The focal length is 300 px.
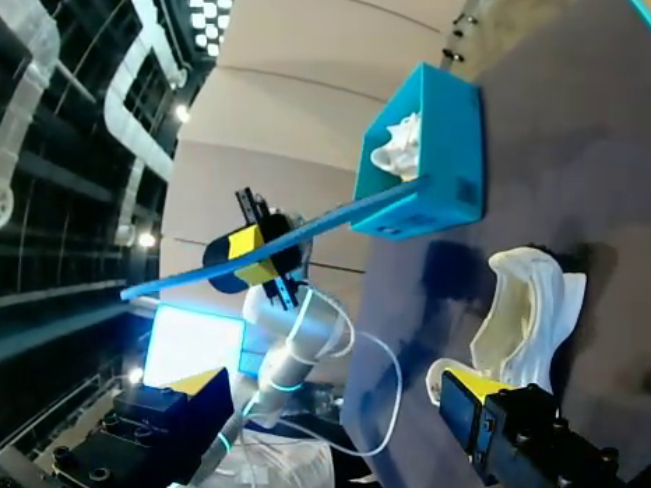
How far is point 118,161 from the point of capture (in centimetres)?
453.1

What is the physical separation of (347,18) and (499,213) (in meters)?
2.26

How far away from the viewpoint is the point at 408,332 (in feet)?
2.11

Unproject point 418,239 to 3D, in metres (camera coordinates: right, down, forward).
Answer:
(0.225, -0.012, 0.691)

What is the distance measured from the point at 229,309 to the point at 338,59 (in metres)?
2.09

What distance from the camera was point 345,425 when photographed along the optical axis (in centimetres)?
89.5

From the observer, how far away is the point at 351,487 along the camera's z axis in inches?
33.44

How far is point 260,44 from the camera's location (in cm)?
190.1

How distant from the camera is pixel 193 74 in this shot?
5176mm

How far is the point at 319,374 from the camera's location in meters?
2.15

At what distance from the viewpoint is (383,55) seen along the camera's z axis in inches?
79.59

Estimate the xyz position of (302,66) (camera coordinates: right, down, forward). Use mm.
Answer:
(-193, -1413, 2031)

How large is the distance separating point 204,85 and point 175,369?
6.664 feet

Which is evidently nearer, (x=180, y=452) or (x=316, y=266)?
(x=180, y=452)

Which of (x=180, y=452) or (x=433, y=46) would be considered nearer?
(x=180, y=452)

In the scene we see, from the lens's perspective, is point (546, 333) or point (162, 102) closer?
point (546, 333)

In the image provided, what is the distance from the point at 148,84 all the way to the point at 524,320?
6378mm
